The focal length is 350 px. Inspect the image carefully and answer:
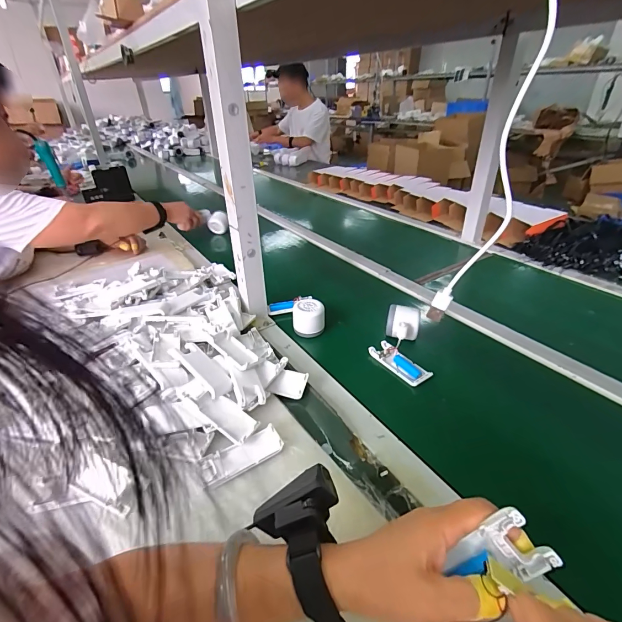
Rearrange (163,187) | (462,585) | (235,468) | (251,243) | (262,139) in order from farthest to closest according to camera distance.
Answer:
(262,139) → (163,187) → (251,243) → (235,468) → (462,585)

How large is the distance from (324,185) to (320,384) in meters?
1.27

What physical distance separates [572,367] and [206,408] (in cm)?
56.5

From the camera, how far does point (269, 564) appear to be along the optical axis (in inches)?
11.14

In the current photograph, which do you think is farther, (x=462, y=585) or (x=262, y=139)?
(x=262, y=139)

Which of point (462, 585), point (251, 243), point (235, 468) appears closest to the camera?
point (462, 585)

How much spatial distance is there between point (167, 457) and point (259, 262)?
34.2 centimetres

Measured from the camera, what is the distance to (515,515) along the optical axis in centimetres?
24.5

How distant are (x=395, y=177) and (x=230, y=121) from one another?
111.5 centimetres

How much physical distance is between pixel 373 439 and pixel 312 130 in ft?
7.79

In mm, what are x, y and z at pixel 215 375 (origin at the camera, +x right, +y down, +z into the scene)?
(-136, 91, 499)

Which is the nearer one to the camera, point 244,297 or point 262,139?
point 244,297

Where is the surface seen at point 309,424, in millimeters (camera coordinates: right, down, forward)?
(-2, 153, 484)

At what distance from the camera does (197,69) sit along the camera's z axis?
1964 millimetres

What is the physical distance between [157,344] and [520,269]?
82.5 cm

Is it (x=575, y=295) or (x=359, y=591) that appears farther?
(x=575, y=295)

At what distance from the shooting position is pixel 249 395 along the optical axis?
0.49 metres

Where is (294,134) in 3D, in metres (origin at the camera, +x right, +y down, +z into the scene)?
(-0.115, -1.240, 2.385)

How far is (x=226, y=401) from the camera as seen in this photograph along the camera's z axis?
481 millimetres

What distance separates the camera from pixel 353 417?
49.6 cm

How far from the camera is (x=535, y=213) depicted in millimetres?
1031

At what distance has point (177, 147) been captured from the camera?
2.41 metres

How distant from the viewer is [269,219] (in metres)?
1.22
